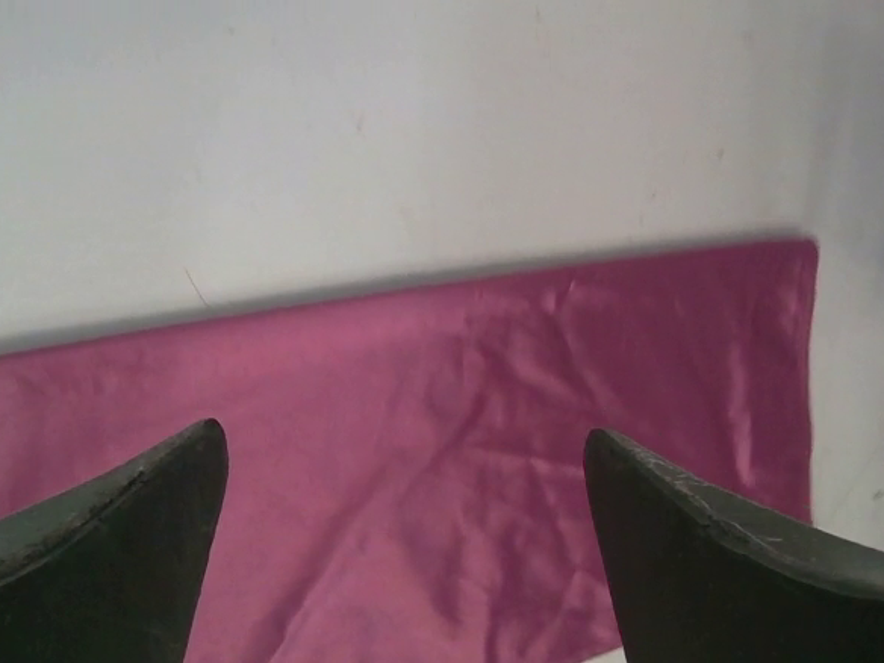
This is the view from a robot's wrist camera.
my fingertips and the fabric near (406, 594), less than 32 centimeters apart? Return JSON. Answer: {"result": true}
